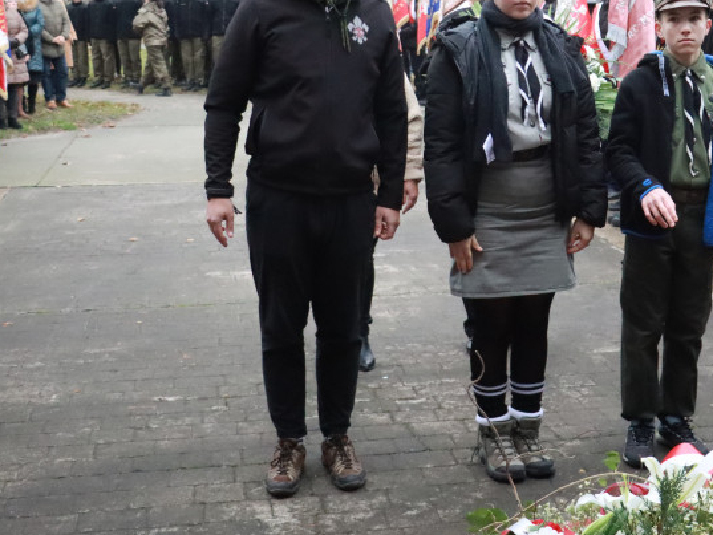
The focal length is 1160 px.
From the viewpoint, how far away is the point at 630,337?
468 cm

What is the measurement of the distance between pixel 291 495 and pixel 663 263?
172cm

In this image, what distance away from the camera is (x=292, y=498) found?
4.49m

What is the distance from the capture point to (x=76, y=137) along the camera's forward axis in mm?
16597

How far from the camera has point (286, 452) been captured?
15.1 feet

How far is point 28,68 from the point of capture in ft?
58.8

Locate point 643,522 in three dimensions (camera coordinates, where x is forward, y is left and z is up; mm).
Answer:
(2113, -527, -469)

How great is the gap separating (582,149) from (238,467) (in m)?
1.88

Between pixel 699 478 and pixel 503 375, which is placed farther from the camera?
pixel 503 375

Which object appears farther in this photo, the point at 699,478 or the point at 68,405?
the point at 68,405

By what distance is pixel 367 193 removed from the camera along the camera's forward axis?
4369 millimetres

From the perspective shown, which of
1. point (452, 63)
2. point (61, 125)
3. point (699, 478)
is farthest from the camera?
point (61, 125)

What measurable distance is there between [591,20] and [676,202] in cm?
747

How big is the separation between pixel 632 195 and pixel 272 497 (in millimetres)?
1804

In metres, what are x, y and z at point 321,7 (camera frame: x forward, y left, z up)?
(4.18, 0.12, 0.94)

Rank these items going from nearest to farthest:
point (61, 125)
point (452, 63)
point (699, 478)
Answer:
1. point (699, 478)
2. point (452, 63)
3. point (61, 125)

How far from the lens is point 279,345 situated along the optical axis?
4.46m

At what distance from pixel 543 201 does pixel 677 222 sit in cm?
56

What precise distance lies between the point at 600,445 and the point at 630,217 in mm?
1044

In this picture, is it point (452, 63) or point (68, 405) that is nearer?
point (452, 63)

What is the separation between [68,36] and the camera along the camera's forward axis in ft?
64.7

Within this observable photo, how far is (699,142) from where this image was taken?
14.7 feet

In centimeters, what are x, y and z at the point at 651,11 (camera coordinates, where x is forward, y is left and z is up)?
(663, -173, 151)
